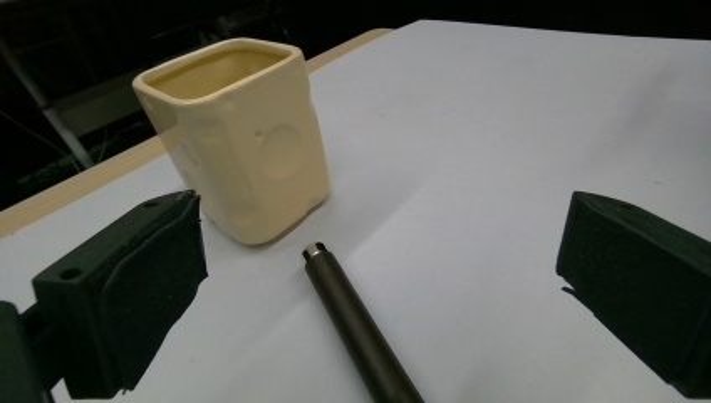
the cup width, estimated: 97 mm
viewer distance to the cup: 180 mm
